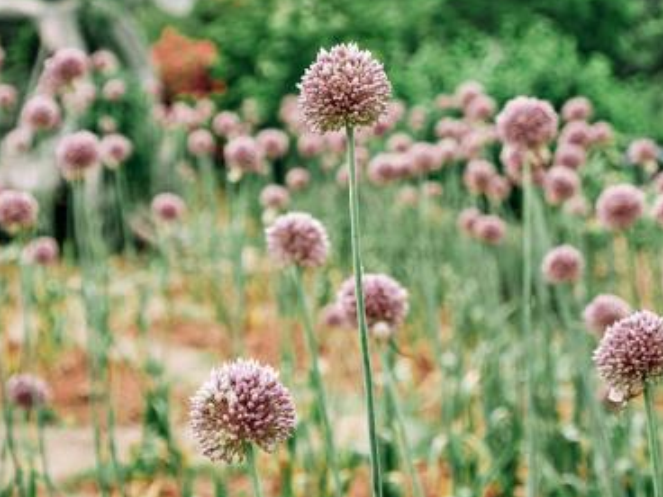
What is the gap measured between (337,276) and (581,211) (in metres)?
2.33

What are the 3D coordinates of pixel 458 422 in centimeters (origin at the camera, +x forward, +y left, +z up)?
(364, -51, -69)

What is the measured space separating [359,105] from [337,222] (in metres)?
4.57

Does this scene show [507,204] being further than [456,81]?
No

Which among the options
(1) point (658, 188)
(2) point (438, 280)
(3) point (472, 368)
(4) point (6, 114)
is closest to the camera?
(1) point (658, 188)

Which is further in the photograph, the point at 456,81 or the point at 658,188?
the point at 456,81

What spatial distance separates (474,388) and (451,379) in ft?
0.48

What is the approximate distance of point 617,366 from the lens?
52.4 inches

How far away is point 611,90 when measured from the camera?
7.56 metres

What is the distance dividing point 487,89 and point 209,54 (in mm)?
4649

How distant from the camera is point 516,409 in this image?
336cm

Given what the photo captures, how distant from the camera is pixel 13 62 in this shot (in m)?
9.62

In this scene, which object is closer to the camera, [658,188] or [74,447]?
[658,188]

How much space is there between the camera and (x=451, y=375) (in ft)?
11.5

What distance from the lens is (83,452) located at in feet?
12.9

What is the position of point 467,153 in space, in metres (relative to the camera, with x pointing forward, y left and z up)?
(3.58, -0.56, 0.39)

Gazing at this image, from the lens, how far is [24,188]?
702cm

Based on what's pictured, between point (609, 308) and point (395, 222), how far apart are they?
237cm

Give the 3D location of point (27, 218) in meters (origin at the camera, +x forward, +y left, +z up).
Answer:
(2.74, 0.94, 0.10)

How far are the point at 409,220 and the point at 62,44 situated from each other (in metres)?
4.73

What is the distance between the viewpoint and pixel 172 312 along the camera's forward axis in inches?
205

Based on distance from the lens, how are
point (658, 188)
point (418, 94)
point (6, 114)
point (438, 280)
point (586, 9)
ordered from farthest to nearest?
point (586, 9) → point (6, 114) → point (418, 94) → point (438, 280) → point (658, 188)

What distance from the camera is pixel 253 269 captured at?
19.8 ft
